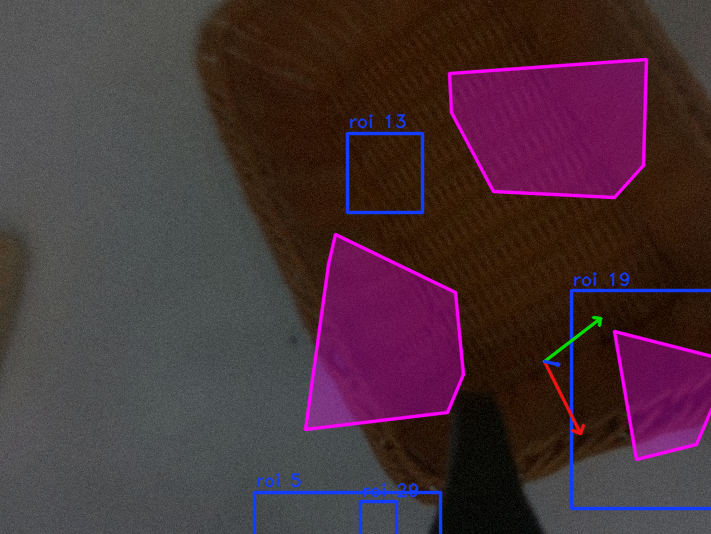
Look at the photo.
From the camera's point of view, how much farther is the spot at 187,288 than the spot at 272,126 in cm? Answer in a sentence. Along the viewing axis, the spot at 187,288 lies beyond the spot at 272,126 by 9.7 cm.
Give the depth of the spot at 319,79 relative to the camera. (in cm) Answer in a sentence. In camera coordinates, the spot at 319,79 has a depth of 41.0 cm.
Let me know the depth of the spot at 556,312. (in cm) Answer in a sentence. Along the camera's viewing axis, the spot at 556,312 is 37.0 cm out.
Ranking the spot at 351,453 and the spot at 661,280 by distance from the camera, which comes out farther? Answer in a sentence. In this photo, of the spot at 351,453 and the spot at 661,280, the more distant one is the spot at 351,453.
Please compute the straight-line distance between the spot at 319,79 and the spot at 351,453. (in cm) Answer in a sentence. The spot at 319,79 and the spot at 351,453 sit about 22.9 cm from each other.
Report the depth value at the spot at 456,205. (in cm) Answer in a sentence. Seen from the camera, the spot at 456,205 lies at a depth of 39.2 cm.
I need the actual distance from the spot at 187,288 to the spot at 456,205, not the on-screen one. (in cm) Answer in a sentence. From the spot at 187,288 to the spot at 456,205 it is 19.9 cm.
